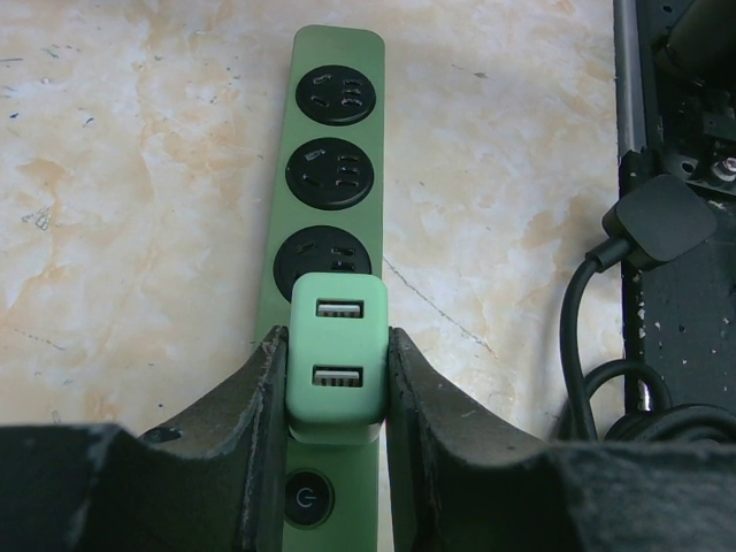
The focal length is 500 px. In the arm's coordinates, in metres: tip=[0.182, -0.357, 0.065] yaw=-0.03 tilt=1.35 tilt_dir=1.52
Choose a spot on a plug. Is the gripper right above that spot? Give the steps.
Plug: pixel (339, 304)
Going straight down, the gripper lands at: (339, 340)
Error right in the image ≈ -0.002 m
Error up in the image ≈ 0.002 m
Image right, in the arm's axes = (cos(yaw), sin(yaw)) = (cos(-0.03), sin(-0.03)) = (1.000, -0.030)
Image up, in the arm's axes = (-sin(yaw), cos(yaw)) = (0.030, 1.000)
Move = error right · image right + error up · image up = -0.002 · (1.000, -0.030) + 0.002 · (0.030, 1.000) = (-0.002, 0.002) m
Target = tip + move = (0.182, -0.357) + (-0.002, 0.002) = (0.180, -0.355) m
Length of the move = √((-0.002)² + 0.002²) = 0.003 m
Lined up (within 0.02 m)? 0.003 < 0.02, so yes
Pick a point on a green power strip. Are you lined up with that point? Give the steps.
Green power strip: pixel (332, 206)
Going straight down, the gripper lands at: (339, 340)
Error right in the image ≈ -0.001 m
Error up in the image ≈ 0.065 m
Image right, in the arm's axes = (cos(yaw), sin(yaw)) = (cos(-0.03), sin(-0.03)) = (1.000, -0.030)
Image up, in the arm's axes = (-sin(yaw), cos(yaw)) = (0.030, 1.000)
Move = error right · image right + error up · image up = -0.001 · (1.000, -0.030) + 0.065 · (0.030, 1.000) = (0.001, 0.065) m
Target = tip + move = (0.182, -0.357) + (0.001, 0.065) = (0.183, -0.292) m
Length of the move = √(0.001² + 0.065²) = 0.065 m
Lined up (within 0.02 m)? 0.065 ≥ 0.02, so no
